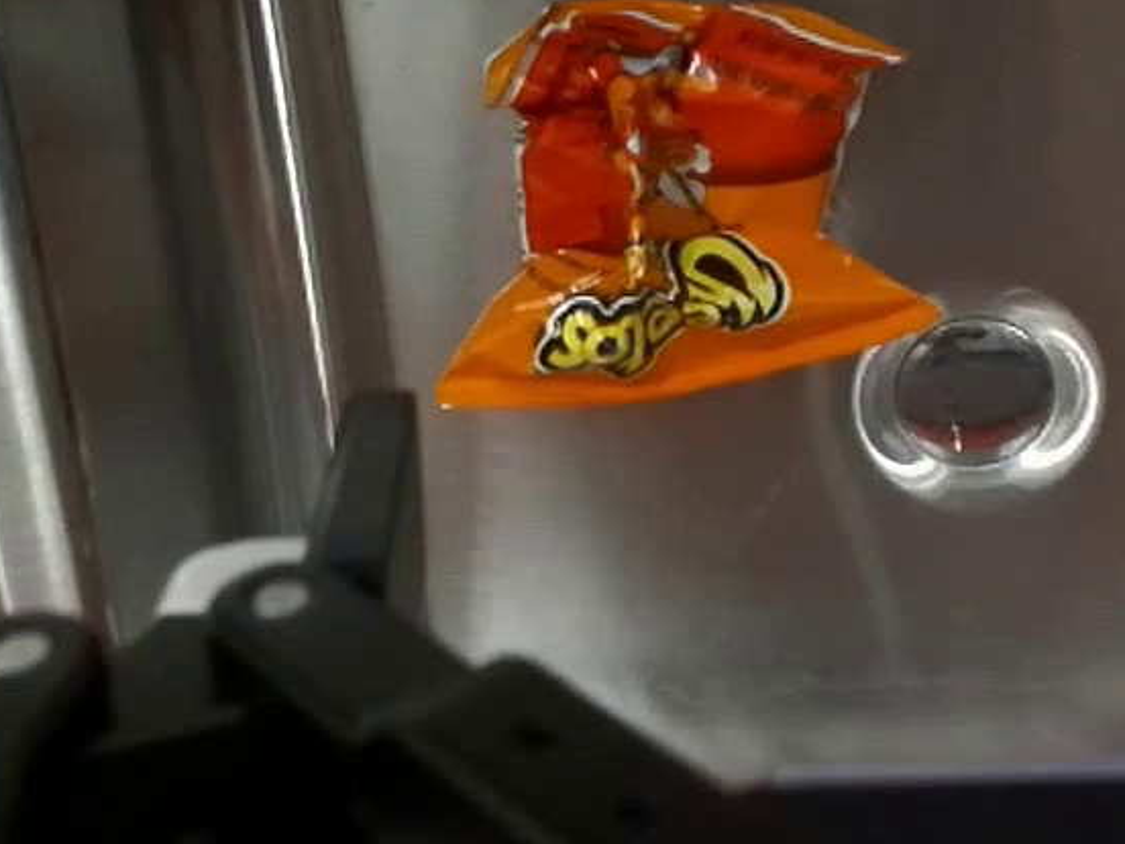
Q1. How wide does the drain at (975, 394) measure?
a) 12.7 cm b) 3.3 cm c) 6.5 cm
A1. c) 6.5 cm

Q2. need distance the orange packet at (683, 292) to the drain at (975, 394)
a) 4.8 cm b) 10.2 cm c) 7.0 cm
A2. b) 10.2 cm

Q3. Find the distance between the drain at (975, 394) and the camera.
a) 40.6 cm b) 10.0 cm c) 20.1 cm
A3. a) 40.6 cm

